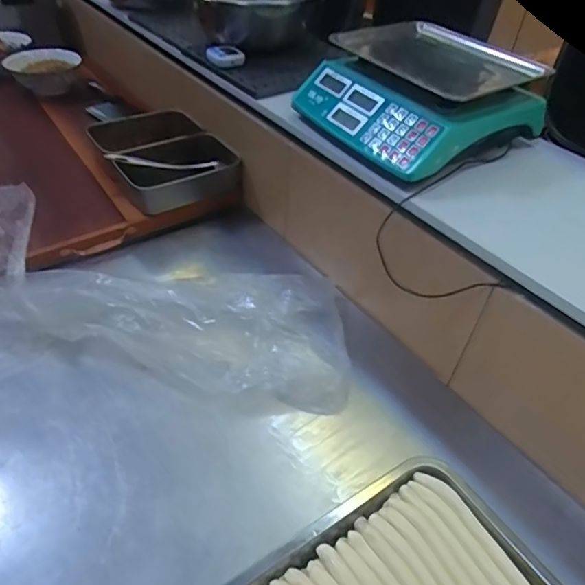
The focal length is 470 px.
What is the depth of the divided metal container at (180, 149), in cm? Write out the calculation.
Edge pixels: (122, 189), (237, 154)
Actual span ≈ 24.5 cm
Span in the image = sqrt((237 - 122)^2 + (189 - 154)^2) = 120 px
Depth = focal length * actual span / span in the image = 470 * 24.5 / 120 = 96.0 cm
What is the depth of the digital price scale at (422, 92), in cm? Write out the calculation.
Edge pixels: (328, 39), (544, 120)
Actual span ≈ 35.0 cm
Span in the image = sqrt((544 - 328)^2 + (120 - 39)^2) = 231 px
Depth = focal length * actual span / span in the image = 470 * 35.0 / 231 = 71.2 cm
